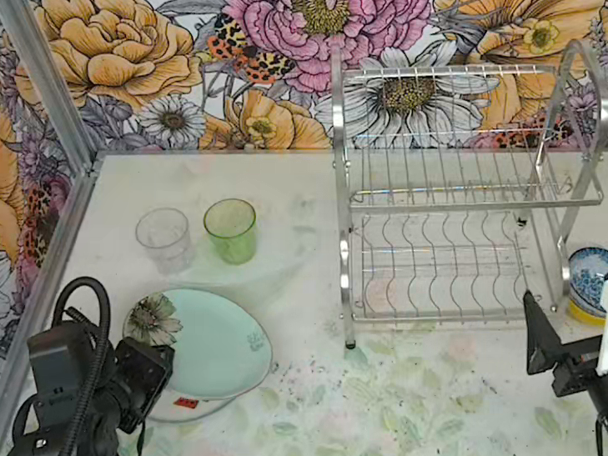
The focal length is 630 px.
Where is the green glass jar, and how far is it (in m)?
(226, 224), 1.036 m
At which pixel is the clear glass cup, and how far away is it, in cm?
(169, 243), 100.1 cm
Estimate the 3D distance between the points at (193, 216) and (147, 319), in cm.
22.7
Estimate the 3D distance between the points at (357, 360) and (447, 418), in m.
0.158
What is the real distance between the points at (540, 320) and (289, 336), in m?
0.461
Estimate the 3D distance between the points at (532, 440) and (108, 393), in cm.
56.9
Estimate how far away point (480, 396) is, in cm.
92.5
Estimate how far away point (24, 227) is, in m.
1.074
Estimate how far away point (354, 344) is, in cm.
97.4
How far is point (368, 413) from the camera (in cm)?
91.1
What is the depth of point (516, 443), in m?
0.884
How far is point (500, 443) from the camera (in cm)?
88.0
